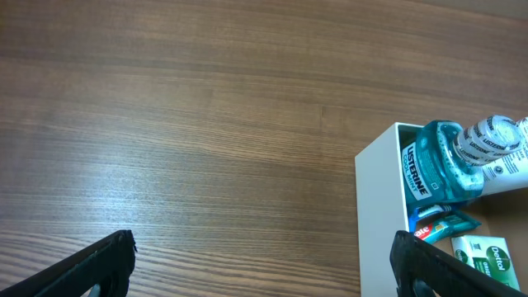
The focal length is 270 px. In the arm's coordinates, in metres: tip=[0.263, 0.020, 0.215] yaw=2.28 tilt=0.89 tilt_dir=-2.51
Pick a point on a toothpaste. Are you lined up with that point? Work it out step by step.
Toothpaste: pixel (457, 223)
Spot straight below the gripper: (241, 262)
Offset right in the picture: about 0.264 m
Offset up in the picture: about 0.048 m
Picture right, in the arm's axes = (cos(yaw), sin(yaw)) = (cos(2.28), sin(2.28)) = (-0.651, 0.759)
Picture up, in the arm's axes = (-sin(yaw), cos(yaw)) = (-0.759, -0.651)
Move = offset right * picture right + offset up * picture up = 0.264 * (-0.651, 0.759) + 0.048 * (-0.759, -0.651) = (-0.208, 0.169) m
Goal = tip + move = (0.263, 0.020) + (-0.208, 0.169) = (0.055, 0.189) m
Distance to move = sqrt((-0.208)^2 + 0.169^2) = 0.268 m
Lined up (within 0.02 m)? 0.268 >= 0.02, so no
